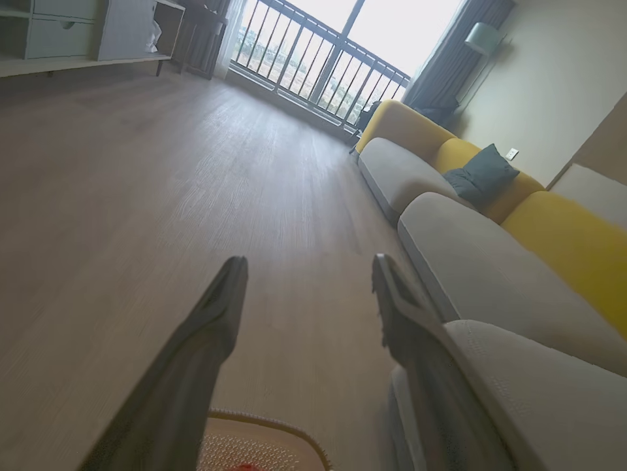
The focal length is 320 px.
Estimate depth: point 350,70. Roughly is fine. 12 feet.
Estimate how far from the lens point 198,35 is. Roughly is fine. 9 feet.
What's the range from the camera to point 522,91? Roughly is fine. 9 feet.
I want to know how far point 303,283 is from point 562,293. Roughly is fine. 3 feet.
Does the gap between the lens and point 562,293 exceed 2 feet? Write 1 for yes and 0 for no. 1
